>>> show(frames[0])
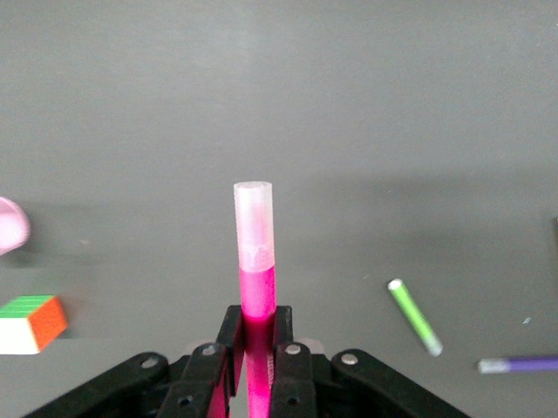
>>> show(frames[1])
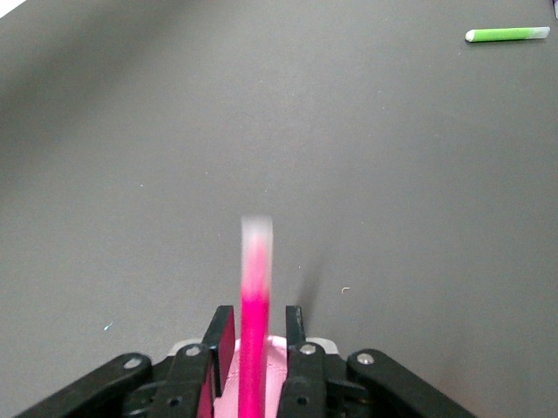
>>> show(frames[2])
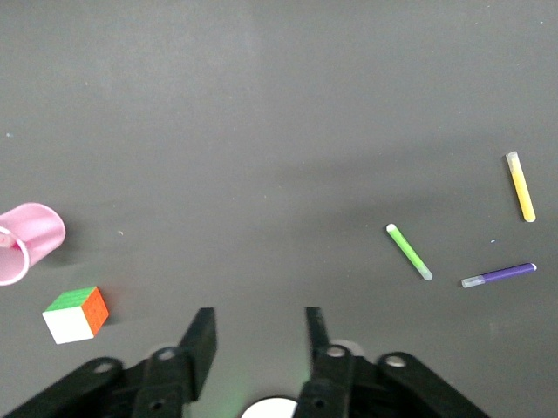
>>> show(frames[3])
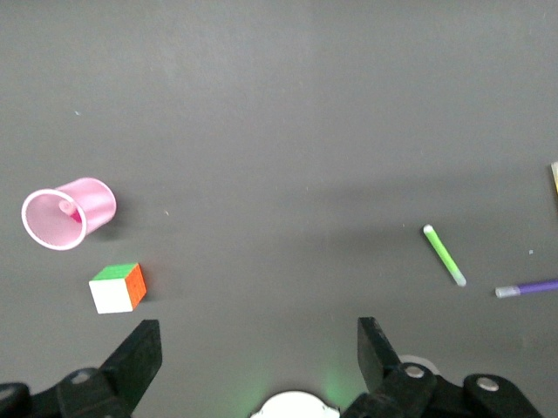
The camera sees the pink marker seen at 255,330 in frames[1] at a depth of 15.1 cm.
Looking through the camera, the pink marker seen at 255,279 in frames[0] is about 13.9 cm away.
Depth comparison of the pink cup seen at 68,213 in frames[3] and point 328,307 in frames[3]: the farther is point 328,307 in frames[3].
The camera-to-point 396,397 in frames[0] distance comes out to 9.1 cm.
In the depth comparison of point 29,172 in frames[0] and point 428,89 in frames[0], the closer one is point 428,89 in frames[0].
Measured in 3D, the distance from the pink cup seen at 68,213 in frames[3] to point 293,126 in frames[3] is 35.8 cm.
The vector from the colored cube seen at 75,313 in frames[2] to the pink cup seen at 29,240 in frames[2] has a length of 14.0 cm.
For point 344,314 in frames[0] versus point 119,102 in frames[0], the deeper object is point 344,314 in frames[0].
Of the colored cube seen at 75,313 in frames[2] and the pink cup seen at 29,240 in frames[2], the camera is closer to the pink cup.
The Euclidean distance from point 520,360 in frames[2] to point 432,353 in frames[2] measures 19.2 cm.
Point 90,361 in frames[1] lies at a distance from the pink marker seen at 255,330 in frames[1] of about 18.8 cm.
